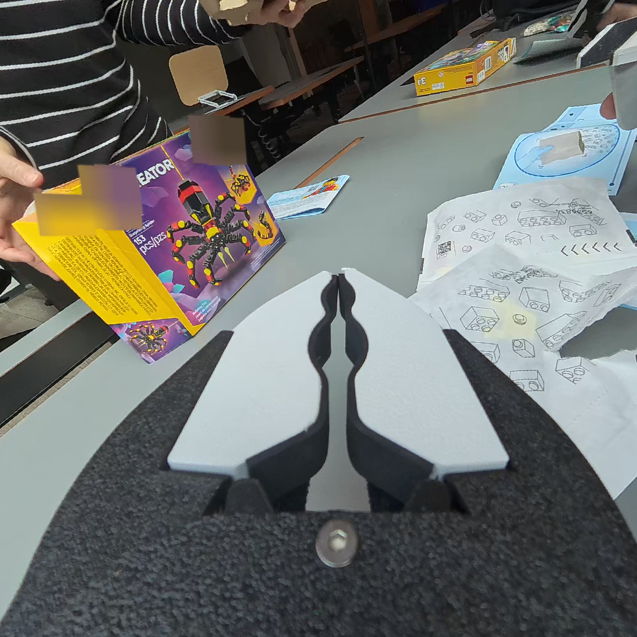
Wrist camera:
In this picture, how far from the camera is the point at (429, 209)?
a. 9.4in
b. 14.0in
b
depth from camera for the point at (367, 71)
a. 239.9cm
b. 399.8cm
b
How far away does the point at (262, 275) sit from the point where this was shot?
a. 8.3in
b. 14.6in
b
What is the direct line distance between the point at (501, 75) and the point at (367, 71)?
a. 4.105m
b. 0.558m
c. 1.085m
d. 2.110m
a
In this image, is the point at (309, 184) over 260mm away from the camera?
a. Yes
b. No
a
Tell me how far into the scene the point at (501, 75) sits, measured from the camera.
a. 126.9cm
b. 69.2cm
b
